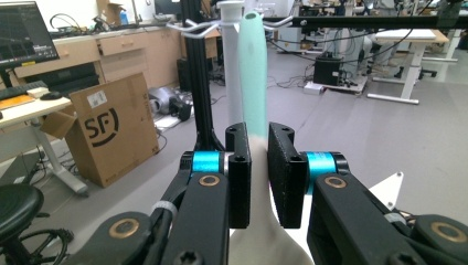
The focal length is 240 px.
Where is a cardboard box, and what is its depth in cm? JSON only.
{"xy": [107, 129], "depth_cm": 152.2}
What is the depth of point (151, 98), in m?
2.450
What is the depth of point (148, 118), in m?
1.803
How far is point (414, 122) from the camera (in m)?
2.242
